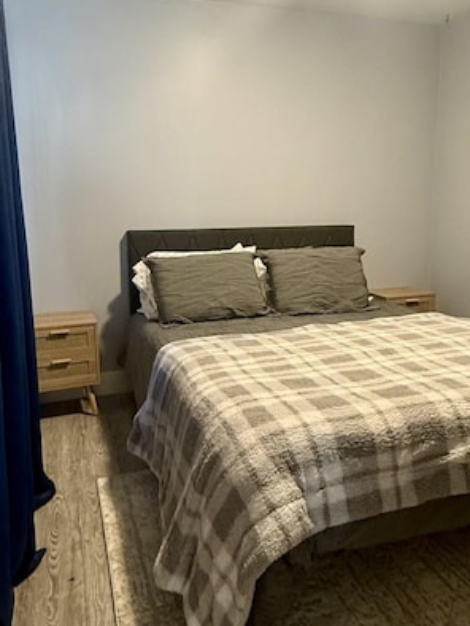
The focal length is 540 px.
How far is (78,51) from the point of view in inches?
123

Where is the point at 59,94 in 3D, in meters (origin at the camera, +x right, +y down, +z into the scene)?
(-1.01, -1.29, 3.11)

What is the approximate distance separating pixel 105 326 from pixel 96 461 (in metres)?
1.05

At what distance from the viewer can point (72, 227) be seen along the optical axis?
3.29 meters

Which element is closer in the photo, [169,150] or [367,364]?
[367,364]

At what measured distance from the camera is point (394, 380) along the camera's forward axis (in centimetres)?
180

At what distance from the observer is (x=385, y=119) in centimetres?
380

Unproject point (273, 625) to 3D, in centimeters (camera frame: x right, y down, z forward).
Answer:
(11, 83, 152)

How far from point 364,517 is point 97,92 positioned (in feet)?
9.14

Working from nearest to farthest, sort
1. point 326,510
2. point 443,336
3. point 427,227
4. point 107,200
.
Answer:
1. point 326,510
2. point 443,336
3. point 107,200
4. point 427,227

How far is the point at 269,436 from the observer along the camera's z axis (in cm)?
148

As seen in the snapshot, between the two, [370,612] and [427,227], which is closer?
[370,612]

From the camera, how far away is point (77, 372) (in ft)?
10.0

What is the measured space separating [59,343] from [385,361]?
1816mm

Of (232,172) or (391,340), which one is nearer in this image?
(391,340)

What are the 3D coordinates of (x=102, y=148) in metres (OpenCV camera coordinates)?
(-0.79, -1.01, 3.24)

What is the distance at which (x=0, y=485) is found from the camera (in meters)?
1.47

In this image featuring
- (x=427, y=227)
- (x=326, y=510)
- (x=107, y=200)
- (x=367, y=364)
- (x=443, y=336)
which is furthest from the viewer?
(x=427, y=227)

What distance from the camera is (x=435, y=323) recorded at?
8.55ft

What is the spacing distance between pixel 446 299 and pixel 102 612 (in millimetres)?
3202

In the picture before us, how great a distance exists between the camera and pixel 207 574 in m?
1.53

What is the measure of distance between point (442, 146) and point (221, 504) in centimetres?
337

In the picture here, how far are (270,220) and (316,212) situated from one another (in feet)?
1.18
